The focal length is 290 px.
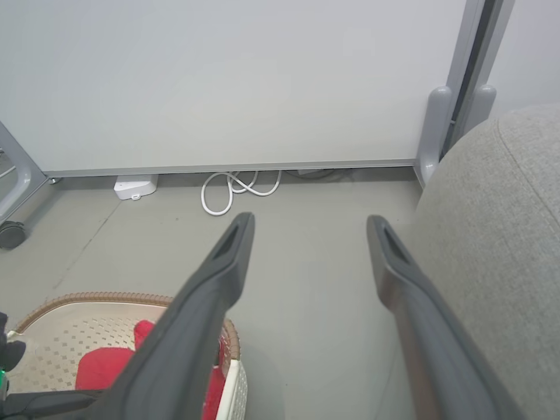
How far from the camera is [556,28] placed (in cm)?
38.6

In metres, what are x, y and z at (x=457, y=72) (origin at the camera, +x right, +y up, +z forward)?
(0.315, 0.247, 0.468)

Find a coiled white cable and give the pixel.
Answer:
(233, 189)

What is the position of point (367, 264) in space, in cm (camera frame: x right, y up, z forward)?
(16.6, -10.5, 53.3)

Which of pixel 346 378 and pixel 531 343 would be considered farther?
pixel 346 378

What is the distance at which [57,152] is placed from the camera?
716 millimetres

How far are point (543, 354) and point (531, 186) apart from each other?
0.361 feet

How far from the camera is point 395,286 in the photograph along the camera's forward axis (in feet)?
0.248

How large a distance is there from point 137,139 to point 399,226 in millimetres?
604

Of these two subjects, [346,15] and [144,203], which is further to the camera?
[144,203]

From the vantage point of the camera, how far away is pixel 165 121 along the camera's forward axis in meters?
0.617

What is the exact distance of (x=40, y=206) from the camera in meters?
0.796

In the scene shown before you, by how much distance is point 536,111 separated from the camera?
0.748ft

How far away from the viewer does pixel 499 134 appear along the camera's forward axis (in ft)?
0.747

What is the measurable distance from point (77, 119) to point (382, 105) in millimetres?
637

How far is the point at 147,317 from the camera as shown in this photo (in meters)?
0.385

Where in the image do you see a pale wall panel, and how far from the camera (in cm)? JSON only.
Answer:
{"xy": [205, 81], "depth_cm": 54.5}

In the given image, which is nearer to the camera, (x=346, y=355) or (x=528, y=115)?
(x=528, y=115)

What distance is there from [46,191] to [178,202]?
1.366 ft
